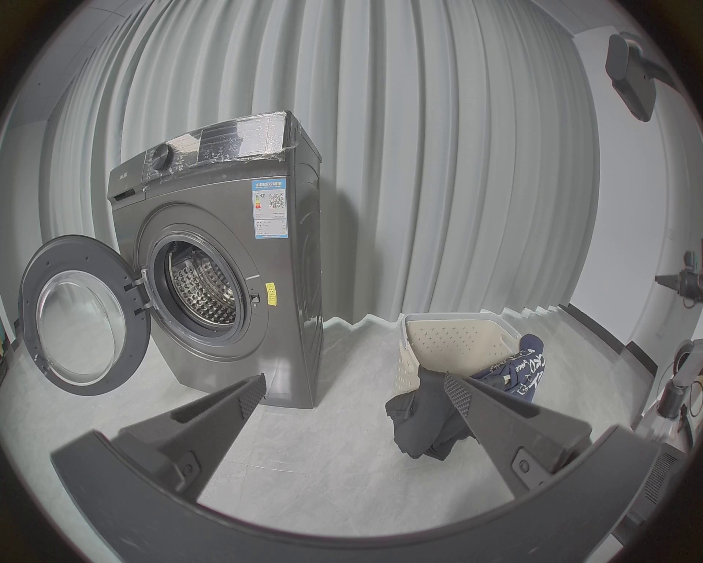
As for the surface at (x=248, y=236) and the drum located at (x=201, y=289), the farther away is the drum located at (x=201, y=289).
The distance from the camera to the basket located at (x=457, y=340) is 61.2 centimetres.
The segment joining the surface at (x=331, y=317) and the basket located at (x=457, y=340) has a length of 71.6 centimetres.
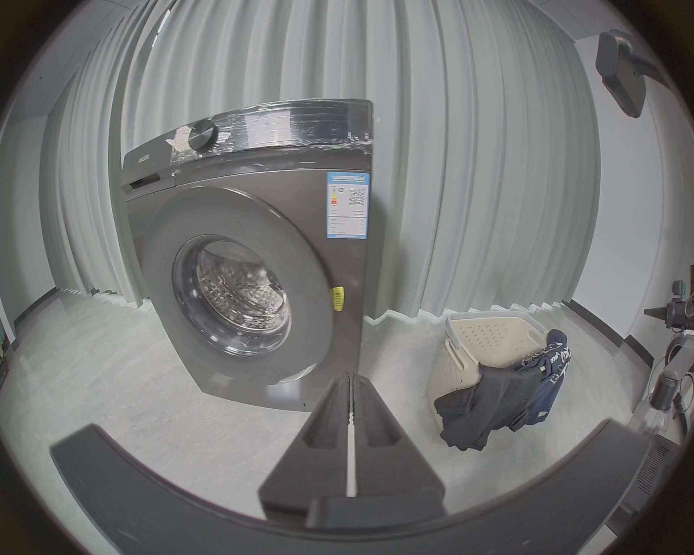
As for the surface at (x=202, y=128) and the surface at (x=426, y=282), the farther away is the surface at (x=426, y=282).
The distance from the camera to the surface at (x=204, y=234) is 30.0 centimetres.
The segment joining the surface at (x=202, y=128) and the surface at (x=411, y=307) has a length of 113.6 centimetres.
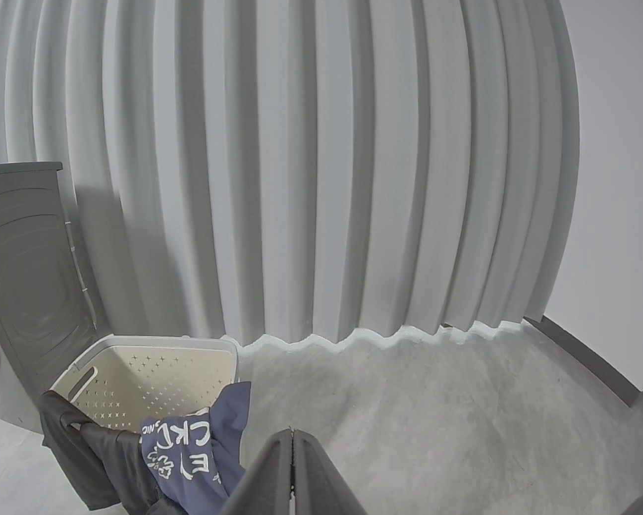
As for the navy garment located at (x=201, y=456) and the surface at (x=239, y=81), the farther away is the surface at (x=239, y=81).
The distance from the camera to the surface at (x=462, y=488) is 46.9 centimetres.
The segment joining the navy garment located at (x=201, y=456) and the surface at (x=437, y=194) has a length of 111.1 centimetres.
